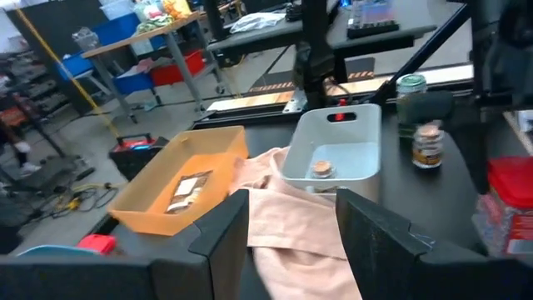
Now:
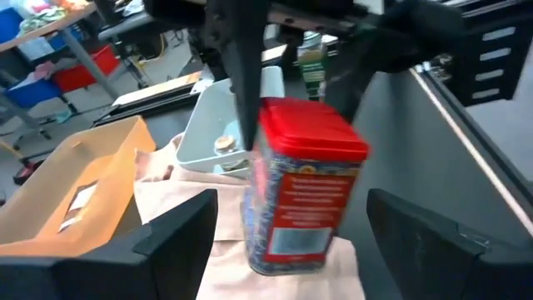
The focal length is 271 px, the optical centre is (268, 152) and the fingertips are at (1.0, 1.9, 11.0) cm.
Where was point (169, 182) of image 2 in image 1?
[267, 191]
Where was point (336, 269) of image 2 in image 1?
out of view
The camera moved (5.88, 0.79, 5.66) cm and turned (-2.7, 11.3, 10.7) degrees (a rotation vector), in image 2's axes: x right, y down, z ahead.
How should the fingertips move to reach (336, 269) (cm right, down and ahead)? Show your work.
Match in image 1: out of view, so can't triangulate
Depth ≈ 24.7 cm
Right of the camera = (x - centre x) · depth / focal length = (336 - 268) · 24.7 / 271 = 6.2 cm
Down from the camera = (y - centre y) · depth / focal length = (269 - 152) · 24.7 / 271 = 10.7 cm
Offset = (right, down, depth) - fingertips = (6.2, 10.7, 24.7) - (1.0, 1.9, 11.0) = (5.2, 8.8, 13.7) cm
If I closed now, would that point be between the fingertips? no
